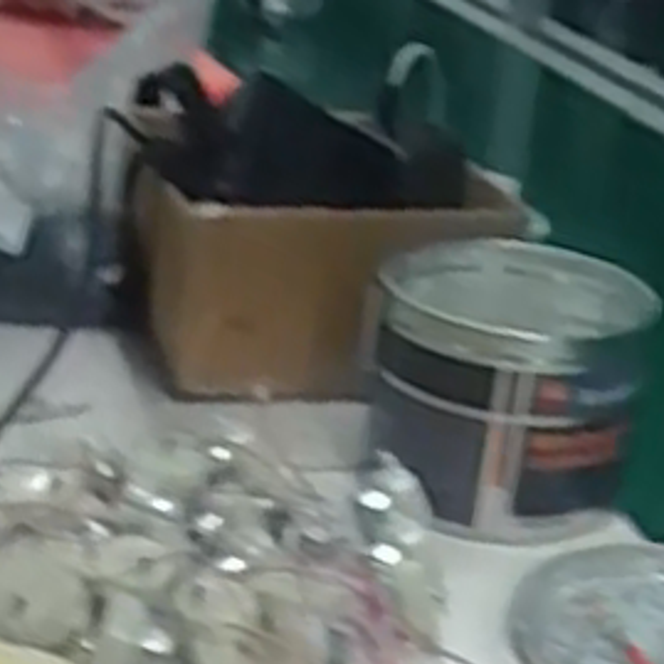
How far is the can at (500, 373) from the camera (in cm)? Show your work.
Opposite edges: (515, 238), (515, 544)
Physical size: about 14.6 cm
Size in pixels = 544 - 238 = 306 px
Focal length: about 1540 px
Depth = focal length * physical size / size in pixels = 1540 * 14.6 / 306 = 73.5 cm
